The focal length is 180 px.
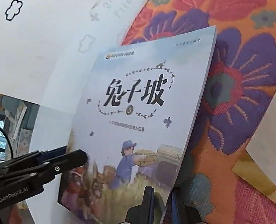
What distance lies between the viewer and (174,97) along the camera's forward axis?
12.7 cm

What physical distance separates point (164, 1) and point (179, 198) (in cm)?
23.2

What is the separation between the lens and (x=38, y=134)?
40.3 cm

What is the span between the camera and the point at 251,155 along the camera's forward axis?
8.8cm

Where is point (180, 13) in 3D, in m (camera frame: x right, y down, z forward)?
(0.043, -0.117, 0.175)

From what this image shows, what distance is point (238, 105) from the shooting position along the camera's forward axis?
104 millimetres

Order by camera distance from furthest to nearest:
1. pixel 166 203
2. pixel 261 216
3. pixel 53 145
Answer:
pixel 53 145 > pixel 166 203 > pixel 261 216

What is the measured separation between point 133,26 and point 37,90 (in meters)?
1.176

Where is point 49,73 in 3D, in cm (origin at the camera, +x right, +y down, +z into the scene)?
(-66.3, -31.5, 117.1)

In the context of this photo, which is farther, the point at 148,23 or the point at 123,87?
the point at 148,23

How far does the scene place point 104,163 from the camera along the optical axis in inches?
6.23

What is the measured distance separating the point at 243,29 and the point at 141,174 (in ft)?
0.491

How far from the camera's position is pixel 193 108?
0.387ft

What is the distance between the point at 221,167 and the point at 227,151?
0.45 inches

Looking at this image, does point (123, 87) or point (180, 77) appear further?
point (123, 87)

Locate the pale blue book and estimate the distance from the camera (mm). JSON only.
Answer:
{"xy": [135, 117], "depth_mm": 150}

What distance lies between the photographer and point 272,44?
0.098 metres

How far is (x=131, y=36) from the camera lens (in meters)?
0.220
